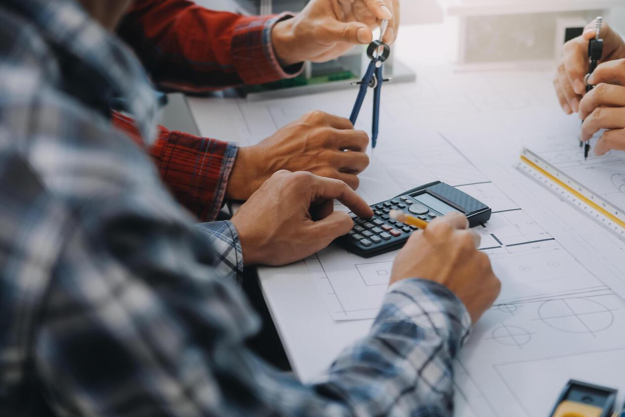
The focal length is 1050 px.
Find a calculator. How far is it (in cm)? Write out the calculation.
Position in the image: (414, 205)
Opposite edges: (335, 242), (475, 198)
Span in pixels = sqrt((475 - 335)^2 + (242 - 198)^2) = 147 px
True span: about 14.9 cm
Depth = focal length * true span / span in pixels = 1050 * 14.9 / 147 = 106.4 cm
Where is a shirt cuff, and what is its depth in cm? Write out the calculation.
Position in the image: (426, 310)
Opposite edges: (386, 295), (471, 326)
Span in pixels = sqrt((471 - 386)^2 + (326 - 295)^2) = 90 px
True span: about 7.6 cm
Depth = focal length * true span / span in pixels = 1050 * 7.6 / 90 = 88.7 cm
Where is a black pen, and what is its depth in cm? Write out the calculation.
Position in the image: (592, 67)
Opposite edges: (584, 160), (599, 16)
Span in pixels = sqrt((599 - 584)^2 + (160 - 16)^2) = 145 px
True span: about 16.9 cm
Depth = focal length * true span / span in pixels = 1050 * 16.9 / 145 = 122.4 cm
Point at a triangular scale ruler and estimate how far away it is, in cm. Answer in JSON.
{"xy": [620, 224], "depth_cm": 107.0}
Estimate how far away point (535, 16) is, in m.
1.518
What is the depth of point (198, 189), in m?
1.133
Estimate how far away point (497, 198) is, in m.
1.129
